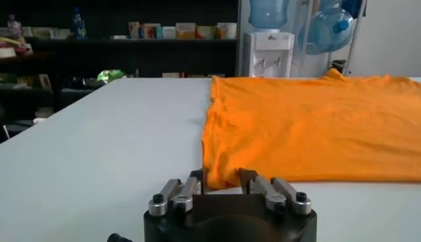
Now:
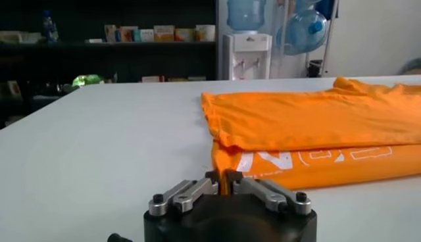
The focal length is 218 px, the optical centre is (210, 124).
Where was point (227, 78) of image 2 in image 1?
[247, 76]
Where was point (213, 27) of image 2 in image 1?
[234, 25]
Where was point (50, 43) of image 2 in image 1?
[79, 38]
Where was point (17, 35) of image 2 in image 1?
[49, 31]
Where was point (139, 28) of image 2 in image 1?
[161, 25]
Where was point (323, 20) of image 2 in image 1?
[350, 19]
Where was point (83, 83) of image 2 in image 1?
[107, 77]
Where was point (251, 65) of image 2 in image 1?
[272, 64]
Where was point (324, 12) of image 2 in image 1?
[351, 10]
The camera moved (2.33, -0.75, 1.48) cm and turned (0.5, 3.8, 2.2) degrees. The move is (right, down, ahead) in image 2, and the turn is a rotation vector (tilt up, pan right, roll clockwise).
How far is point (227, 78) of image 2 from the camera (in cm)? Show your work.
Match in image 1: (247, 76)
Lens distortion: small
With the camera's turn undone = (247, 76) rotated by (-0.5, -3.8, -2.2) degrees = (230, 77)
Parallax in x = 230 − 227 = 3 px, too small to triangulate
Depth ≈ 157.9 cm
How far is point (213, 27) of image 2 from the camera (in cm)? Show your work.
Match in image 1: (234, 25)
Lens distortion: small
With the camera's turn undone = (234, 25) rotated by (-0.5, -3.8, -2.2) degrees = (216, 27)
Parallax in x = 216 − 213 = 3 px, too small to triangulate
Depth ≈ 149.6 cm
